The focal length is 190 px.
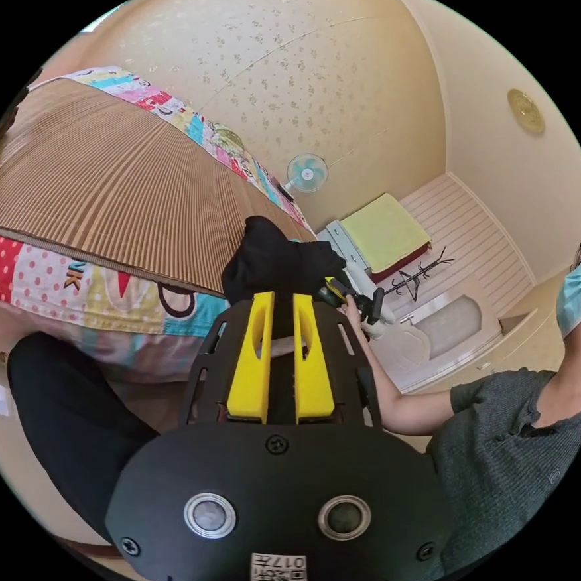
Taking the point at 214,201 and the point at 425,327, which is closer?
the point at 214,201

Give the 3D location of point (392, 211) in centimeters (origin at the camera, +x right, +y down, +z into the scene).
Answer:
(177.2, -138.2, 283.0)

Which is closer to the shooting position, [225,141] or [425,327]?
[225,141]

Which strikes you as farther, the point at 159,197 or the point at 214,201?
the point at 214,201

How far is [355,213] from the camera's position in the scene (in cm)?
316.9

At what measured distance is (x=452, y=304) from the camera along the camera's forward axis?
238.2cm

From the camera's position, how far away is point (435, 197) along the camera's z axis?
2.763 m

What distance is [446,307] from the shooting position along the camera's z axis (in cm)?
243.1

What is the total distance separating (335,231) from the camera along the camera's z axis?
10.376ft

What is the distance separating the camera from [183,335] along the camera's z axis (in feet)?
1.103

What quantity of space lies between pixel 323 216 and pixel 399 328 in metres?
2.287

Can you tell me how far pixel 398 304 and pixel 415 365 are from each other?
1045 mm

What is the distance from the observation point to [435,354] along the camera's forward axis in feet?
7.819

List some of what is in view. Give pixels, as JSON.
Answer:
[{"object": "grey shirt", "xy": [496, 451]}]

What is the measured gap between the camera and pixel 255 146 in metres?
1.769

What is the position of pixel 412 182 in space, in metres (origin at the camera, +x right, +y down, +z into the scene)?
(2.366, -2.121, 2.824)

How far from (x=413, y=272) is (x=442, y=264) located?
0.575 meters

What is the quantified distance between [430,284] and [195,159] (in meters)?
3.407
